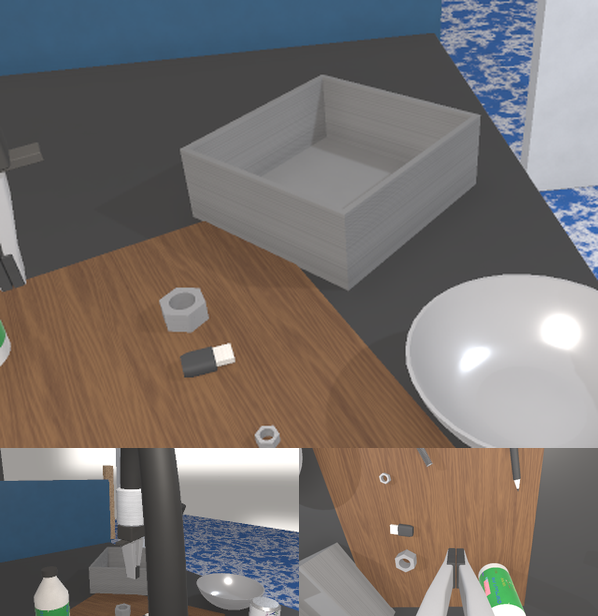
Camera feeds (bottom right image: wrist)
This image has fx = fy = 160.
> The nut at (382, 478) is the target. How far do I shift sideways and vertically to align?
13.1 cm left and 6.0 cm up
> Looking at the gripper, is the bolt off to its left or its right?
Left
> What's the sideways correction so the jaws line up with the marker?
9.3 cm right
> Fingertips: closer than 20 cm to the bottle? (Y/N)
Y
> Estimate the camera's range to the bin.
30.9 cm
